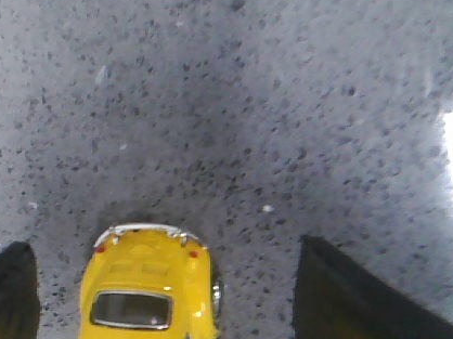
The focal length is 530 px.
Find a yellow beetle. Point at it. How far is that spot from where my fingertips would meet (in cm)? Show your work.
Where the fingertips would meet: at (159, 304), depth ≈ 11.6 cm
Yellow beetle: at (150, 285), depth ≈ 15.9 cm
Forward = object depth - fingertip depth = 15.9 - 11.6 = 4.3 cm
Right of the fingertips ≈ -0.3 cm
Down from the fingertips ≈ 0.6 cm
Total distance = sqrt(forward^2 + right^2 + down^2) = sqrt(4.3^2 + (-0.3)^2 + 0.6^2) = 4.4 cm
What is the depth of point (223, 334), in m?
0.18
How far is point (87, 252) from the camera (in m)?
0.19
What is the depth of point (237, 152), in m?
0.17
